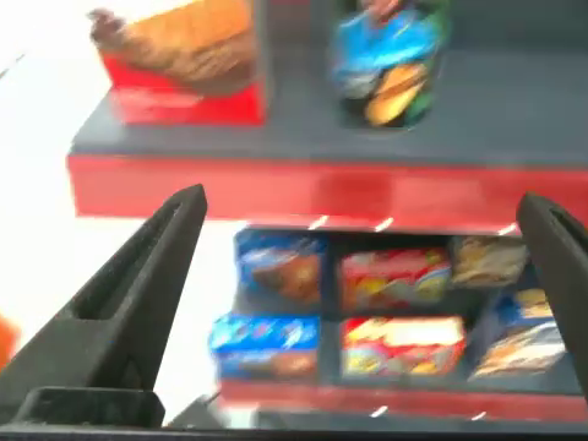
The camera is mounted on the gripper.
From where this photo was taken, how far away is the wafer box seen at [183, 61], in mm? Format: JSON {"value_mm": 237}
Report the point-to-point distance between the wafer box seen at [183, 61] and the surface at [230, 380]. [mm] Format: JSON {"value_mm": 459}
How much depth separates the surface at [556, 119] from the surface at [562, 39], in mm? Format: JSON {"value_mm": 76}
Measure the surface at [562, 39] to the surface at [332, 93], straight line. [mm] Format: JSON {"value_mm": 221}
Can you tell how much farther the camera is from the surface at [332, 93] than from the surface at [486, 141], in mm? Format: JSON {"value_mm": 44}
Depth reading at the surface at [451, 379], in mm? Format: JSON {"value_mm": 534}
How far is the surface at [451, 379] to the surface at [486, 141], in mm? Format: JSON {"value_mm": 409}
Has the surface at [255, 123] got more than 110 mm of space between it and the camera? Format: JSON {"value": true}
